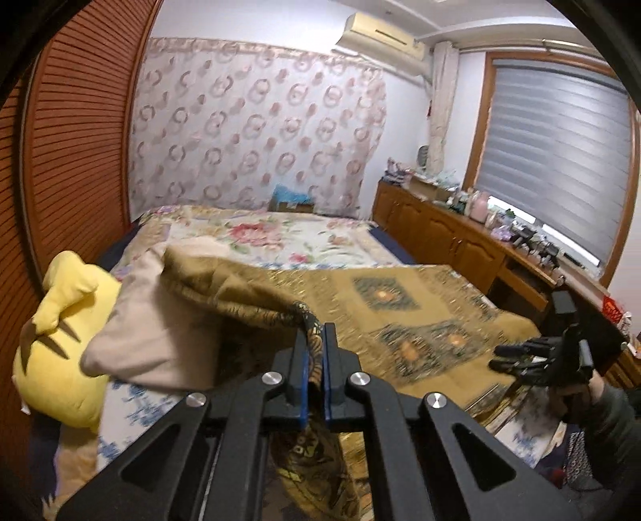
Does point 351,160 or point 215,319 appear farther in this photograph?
point 351,160

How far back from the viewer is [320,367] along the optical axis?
8.8 centimetres

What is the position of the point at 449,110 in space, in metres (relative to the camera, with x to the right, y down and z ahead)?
(1.233, -1.465, 1.737)

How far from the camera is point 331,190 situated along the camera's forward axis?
87.21 inches

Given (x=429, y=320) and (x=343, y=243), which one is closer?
(x=429, y=320)

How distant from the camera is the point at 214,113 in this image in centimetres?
156.0

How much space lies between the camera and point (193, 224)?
114.9 cm

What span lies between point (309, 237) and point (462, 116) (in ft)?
6.177

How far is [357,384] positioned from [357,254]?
115.8cm

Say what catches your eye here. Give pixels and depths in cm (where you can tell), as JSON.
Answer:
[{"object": "yellow plush toy", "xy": [60, 345]}, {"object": "floral bedspread", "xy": [272, 236], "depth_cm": 121.2}, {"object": "slatted wooden wardrobe", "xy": [71, 140]}, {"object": "wooden cabinet", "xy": [460, 236], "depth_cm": 147.1}, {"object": "beige pillow", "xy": [160, 321], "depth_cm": 22.0}]

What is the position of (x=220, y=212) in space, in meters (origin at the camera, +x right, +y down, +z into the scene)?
(-0.576, -0.316, 1.344)

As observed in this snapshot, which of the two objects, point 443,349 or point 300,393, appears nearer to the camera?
point 300,393

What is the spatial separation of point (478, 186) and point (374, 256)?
54.03 inches

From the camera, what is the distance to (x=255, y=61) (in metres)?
1.427

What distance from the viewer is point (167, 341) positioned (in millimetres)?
205

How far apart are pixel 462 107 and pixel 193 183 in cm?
250.2

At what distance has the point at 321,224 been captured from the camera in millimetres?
1491

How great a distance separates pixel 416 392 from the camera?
0.770 ft
